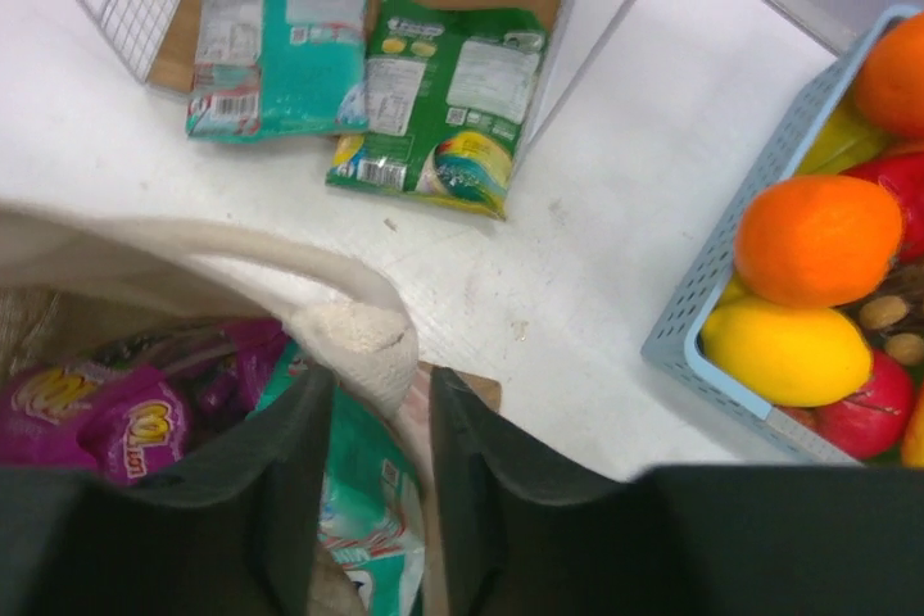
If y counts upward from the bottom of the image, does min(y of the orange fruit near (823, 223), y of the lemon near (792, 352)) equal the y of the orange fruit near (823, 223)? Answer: no
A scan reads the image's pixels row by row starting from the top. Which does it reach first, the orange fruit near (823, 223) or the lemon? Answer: the orange fruit
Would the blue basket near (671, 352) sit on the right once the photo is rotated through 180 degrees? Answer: no
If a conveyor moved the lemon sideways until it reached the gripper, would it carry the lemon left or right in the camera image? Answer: left
